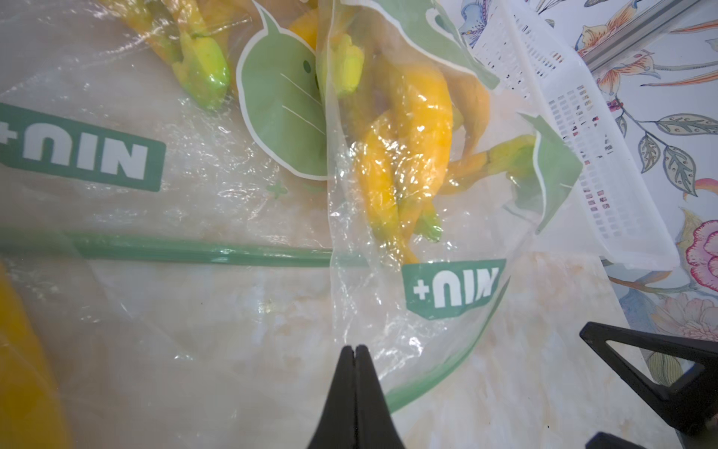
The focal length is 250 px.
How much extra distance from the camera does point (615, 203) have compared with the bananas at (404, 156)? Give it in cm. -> 21.6
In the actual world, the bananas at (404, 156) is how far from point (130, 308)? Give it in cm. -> 17.1
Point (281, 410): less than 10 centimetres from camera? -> No
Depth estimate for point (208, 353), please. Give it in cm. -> 14.5
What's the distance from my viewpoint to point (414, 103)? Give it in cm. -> 15.3
